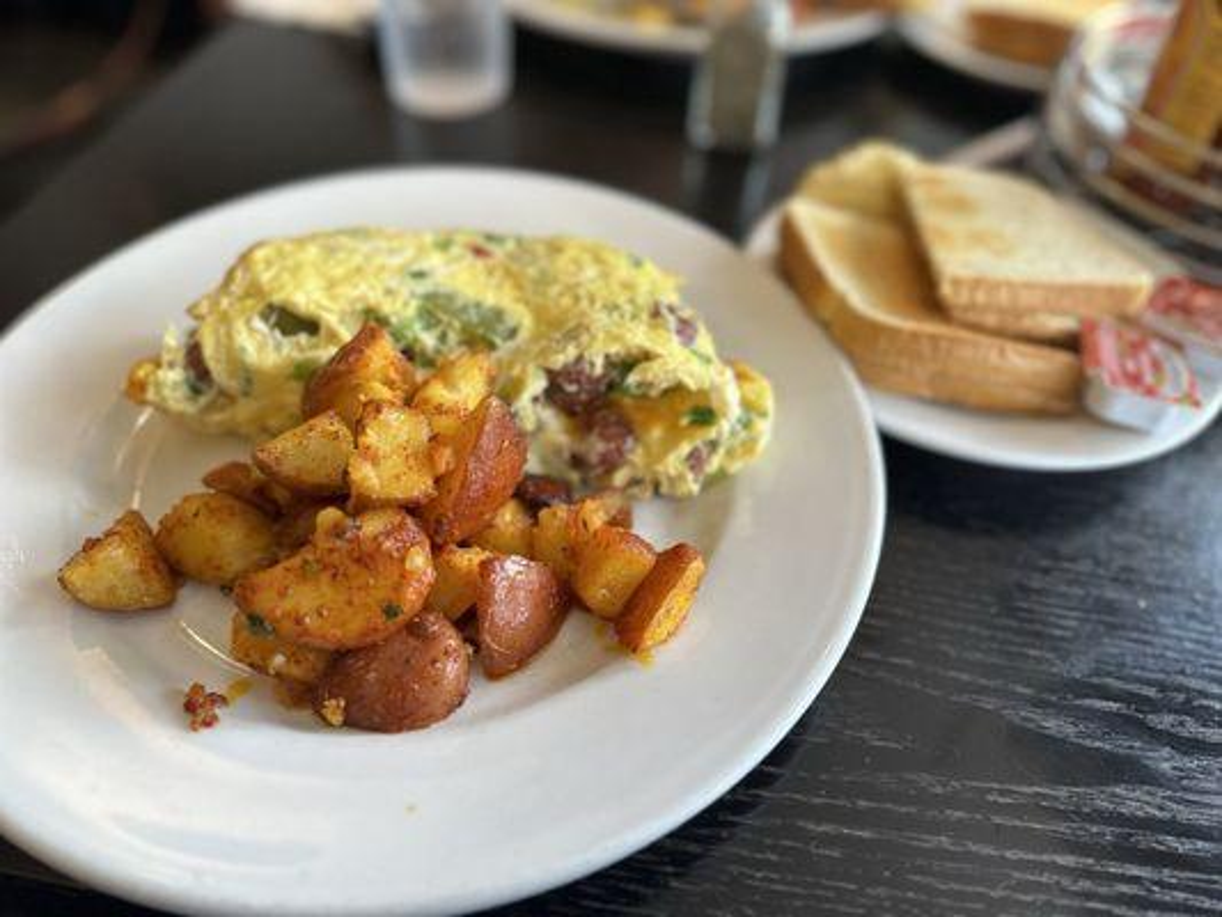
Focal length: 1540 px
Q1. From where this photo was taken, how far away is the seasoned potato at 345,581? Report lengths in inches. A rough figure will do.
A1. The camera is 16 inches from the seasoned potato at 345,581.

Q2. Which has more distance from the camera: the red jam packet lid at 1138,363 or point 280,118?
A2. Probably point 280,118.

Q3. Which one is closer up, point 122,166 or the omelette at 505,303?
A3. It's the omelette at 505,303.

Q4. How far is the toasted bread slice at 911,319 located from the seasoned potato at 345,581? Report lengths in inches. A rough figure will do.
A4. Approximately 9 inches.

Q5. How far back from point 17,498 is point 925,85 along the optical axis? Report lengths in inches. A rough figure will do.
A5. 12 inches more distance.

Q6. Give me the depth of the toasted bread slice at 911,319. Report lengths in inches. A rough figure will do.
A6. Around 21 inches.

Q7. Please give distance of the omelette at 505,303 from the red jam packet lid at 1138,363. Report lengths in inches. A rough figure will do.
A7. 8 inches or so.

